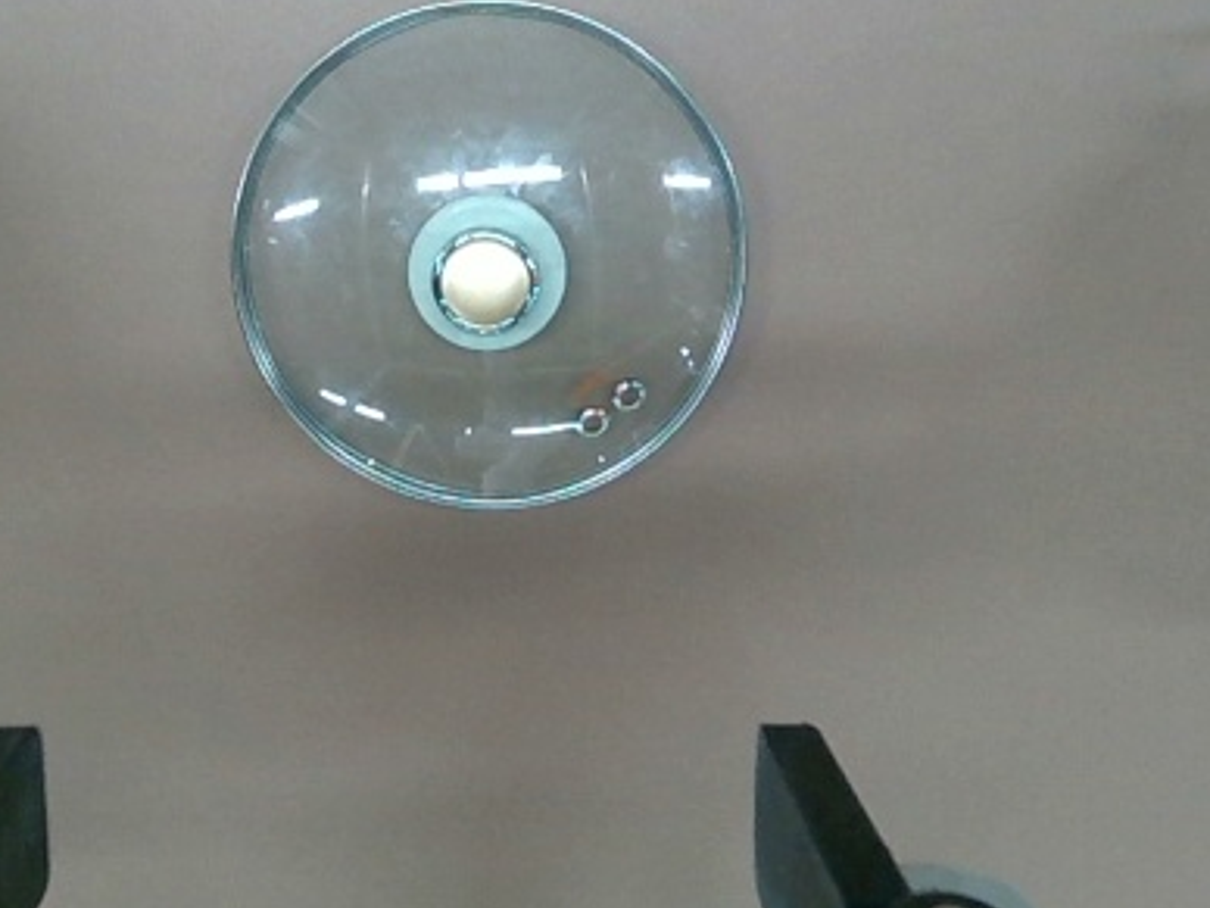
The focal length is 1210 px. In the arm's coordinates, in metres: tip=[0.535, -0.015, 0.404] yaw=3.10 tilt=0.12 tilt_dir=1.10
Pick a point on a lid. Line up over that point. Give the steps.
Lid: pixel (494, 251)
Where the gripper would land: (498, 279)
Error right in the picture ≈ -0.001 m
Error up in the picture ≈ 0.012 m
Picture right, in the arm's axes = (cos(yaw), sin(yaw)) = (cos(3.10), sin(3.10)) = (-0.999, 0.042)
Picture up, in the arm's axes = (-sin(yaw), cos(yaw)) = (-0.042, -0.999)
Move = error right × picture right + error up × picture up = -0.001 × (-0.999, 0.042) + 0.012 × (-0.042, -0.999) = (0.000, -0.012) m
Target = tip + move = (0.535, -0.015) + (0.000, -0.012) = (0.535, -0.027) m
Distance to move = √(0.000² + (-0.012)²) = 0.012 m
Lined up to begin with (within 0.02 m)? 0.012 < 0.02, so yes
